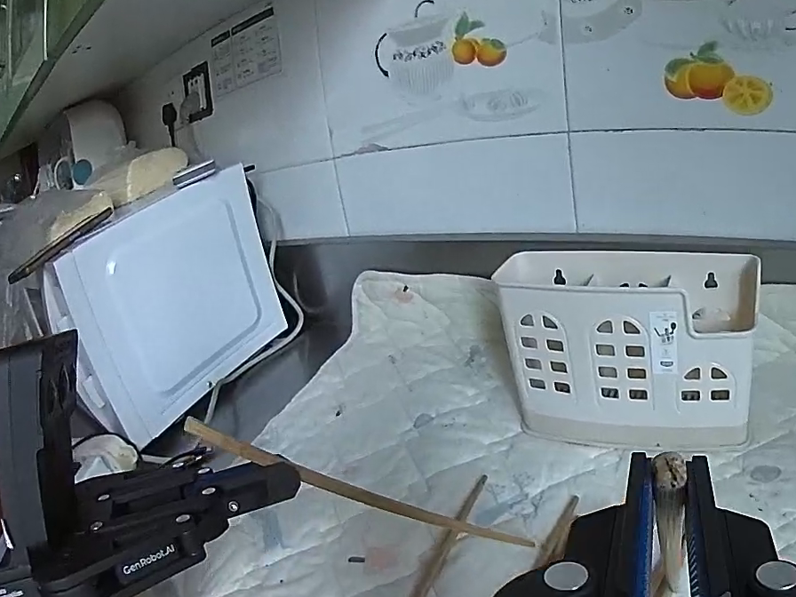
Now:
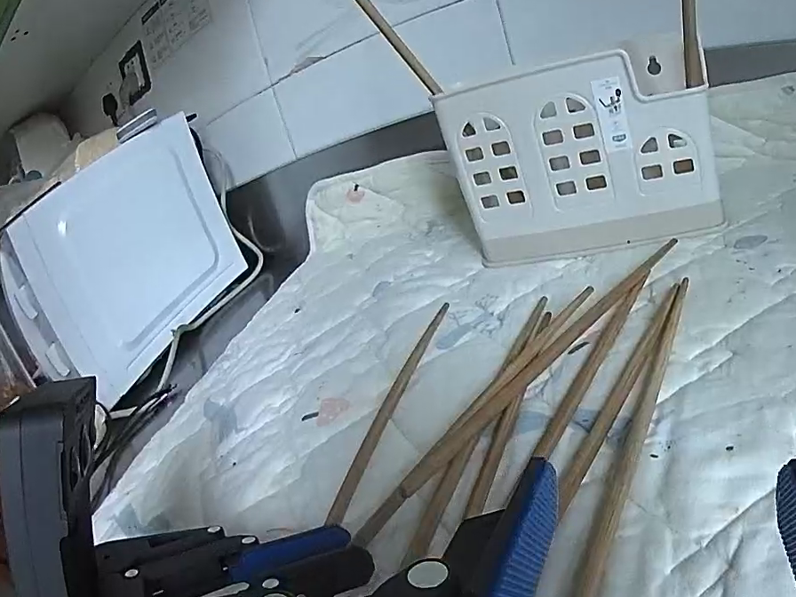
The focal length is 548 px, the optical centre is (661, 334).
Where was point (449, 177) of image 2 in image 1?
[496, 311]
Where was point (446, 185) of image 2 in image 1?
[492, 313]
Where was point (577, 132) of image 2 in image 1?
[628, 351]
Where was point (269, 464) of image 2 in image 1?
[319, 595]
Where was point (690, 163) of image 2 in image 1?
[727, 393]
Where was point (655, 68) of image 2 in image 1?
[712, 284]
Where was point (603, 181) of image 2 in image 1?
[645, 395]
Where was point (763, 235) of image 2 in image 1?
[778, 468]
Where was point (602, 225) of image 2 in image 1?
[637, 428]
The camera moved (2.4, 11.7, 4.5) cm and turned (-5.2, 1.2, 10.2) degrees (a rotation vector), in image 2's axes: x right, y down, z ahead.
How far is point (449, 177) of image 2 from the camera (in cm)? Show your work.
In image 1: (496, 311)
Lens distortion: too large to triangulate
Depth ≈ 53.2 cm
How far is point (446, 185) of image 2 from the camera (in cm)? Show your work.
In image 1: (492, 313)
Lens distortion: too large to triangulate
Depth ≈ 53.6 cm
